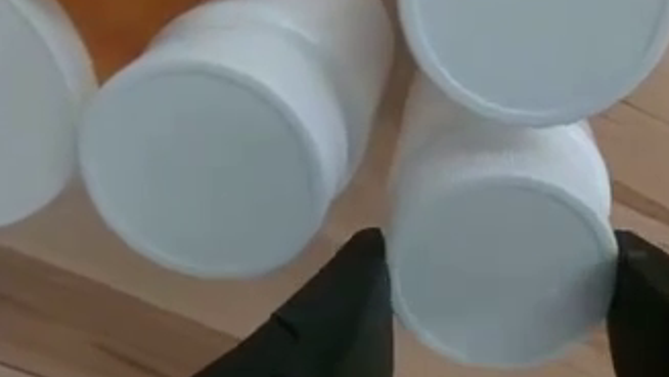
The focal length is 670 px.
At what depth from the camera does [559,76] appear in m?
0.081

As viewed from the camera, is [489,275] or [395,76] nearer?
[489,275]

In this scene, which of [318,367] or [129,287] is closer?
[318,367]

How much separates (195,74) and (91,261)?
125 mm

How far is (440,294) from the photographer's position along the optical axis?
0.098 m

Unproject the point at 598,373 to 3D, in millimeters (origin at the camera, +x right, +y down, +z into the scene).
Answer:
(79, 55, 190)

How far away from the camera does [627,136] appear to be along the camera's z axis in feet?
0.510

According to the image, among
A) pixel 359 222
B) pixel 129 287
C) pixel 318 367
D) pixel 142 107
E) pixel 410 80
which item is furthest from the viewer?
pixel 129 287

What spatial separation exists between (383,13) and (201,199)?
69 mm

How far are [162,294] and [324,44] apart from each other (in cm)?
11.7

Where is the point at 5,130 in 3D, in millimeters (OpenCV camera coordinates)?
(-46, -9, 102)

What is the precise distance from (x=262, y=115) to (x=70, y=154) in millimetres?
31

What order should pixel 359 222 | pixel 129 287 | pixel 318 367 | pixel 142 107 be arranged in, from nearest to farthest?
pixel 318 367
pixel 142 107
pixel 359 222
pixel 129 287

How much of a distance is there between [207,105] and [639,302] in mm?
62

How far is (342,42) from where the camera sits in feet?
0.374

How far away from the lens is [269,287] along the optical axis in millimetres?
194

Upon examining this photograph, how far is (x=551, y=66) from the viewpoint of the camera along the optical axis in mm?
80

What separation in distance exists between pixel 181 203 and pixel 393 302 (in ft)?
0.111

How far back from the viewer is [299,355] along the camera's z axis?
6.9 cm

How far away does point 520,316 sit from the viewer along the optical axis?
0.098m

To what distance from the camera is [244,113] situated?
0.301ft

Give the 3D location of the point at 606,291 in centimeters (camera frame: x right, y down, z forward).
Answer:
(4.0, 1.5, 9.2)

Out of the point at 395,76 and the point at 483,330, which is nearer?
the point at 483,330
